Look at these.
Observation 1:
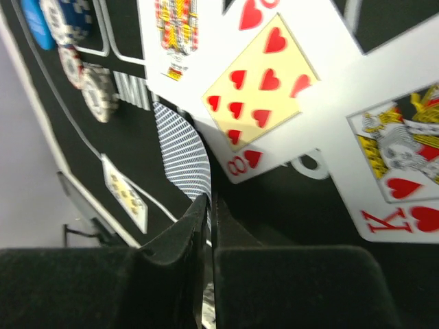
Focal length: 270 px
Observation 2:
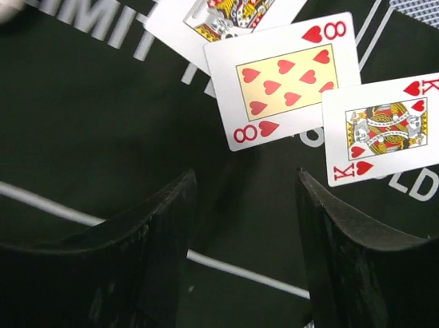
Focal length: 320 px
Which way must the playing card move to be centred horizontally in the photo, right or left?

left

